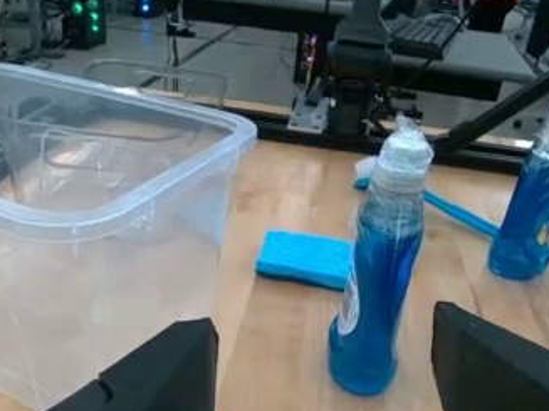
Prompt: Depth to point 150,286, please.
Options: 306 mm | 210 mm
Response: 306 mm

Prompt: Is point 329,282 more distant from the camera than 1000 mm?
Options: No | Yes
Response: No

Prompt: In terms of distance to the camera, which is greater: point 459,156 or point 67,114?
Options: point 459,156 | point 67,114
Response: point 459,156

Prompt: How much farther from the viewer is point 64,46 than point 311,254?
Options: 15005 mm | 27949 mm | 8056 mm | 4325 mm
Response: 4325 mm

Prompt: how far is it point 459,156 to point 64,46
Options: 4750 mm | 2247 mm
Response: 4750 mm

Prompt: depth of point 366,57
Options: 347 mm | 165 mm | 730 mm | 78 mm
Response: 730 mm

